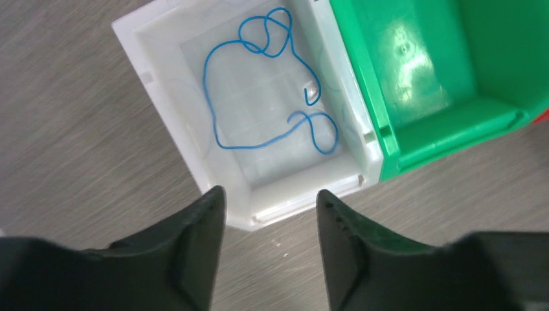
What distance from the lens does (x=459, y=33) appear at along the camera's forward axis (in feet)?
0.74

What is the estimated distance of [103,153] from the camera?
0.874ft

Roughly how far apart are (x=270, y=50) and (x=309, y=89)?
0.05 metres

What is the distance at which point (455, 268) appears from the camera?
0.133ft

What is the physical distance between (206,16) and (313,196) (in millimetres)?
155

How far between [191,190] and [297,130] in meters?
0.12

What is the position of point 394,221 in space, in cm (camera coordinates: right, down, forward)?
(12.0, 6.4, 27.9)

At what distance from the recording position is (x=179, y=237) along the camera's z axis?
0.261 ft

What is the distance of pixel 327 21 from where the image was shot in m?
0.16

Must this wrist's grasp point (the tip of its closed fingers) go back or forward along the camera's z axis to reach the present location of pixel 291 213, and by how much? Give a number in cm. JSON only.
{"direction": "forward", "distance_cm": 8.8}

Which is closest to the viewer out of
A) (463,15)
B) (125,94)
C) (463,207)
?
(463,15)

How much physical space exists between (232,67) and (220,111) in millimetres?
39

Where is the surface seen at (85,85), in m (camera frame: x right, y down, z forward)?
(-0.169, -0.064, 0.248)

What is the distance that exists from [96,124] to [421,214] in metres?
0.33

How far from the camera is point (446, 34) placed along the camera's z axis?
22.6cm

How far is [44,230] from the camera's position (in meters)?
0.29

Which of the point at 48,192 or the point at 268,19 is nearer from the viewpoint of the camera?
the point at 268,19

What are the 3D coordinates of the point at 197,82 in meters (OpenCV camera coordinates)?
(-0.066, -0.064, 0.240)

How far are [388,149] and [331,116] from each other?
0.266 ft

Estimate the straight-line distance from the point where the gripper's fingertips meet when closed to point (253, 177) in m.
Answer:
0.12

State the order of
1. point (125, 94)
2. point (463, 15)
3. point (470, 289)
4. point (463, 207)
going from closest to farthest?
point (470, 289) < point (463, 15) < point (125, 94) < point (463, 207)

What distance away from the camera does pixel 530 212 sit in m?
0.27

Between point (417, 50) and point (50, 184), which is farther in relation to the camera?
point (50, 184)

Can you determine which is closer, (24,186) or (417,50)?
(417,50)

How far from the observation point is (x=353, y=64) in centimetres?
16.4

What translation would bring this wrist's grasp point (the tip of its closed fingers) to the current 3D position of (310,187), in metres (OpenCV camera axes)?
(0.032, 0.007, 0.079)

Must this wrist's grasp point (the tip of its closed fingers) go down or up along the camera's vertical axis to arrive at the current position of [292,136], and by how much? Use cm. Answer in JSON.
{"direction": "up", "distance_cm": 3.7}
